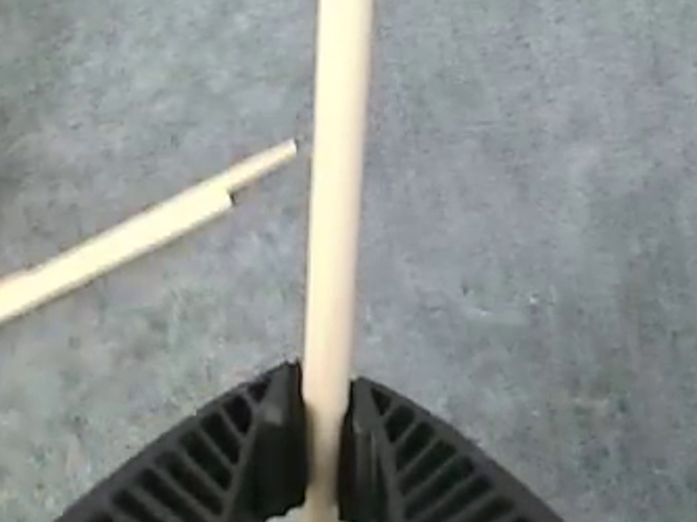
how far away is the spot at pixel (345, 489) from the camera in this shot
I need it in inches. about 5.0 in
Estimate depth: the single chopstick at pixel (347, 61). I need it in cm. about 11.1 cm
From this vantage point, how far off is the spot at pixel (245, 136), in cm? about 33.1 cm
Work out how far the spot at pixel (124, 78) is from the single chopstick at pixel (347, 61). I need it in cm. about 26.8 cm
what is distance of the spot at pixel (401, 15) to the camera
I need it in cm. about 34.1 cm
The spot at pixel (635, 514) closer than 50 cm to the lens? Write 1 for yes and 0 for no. 1
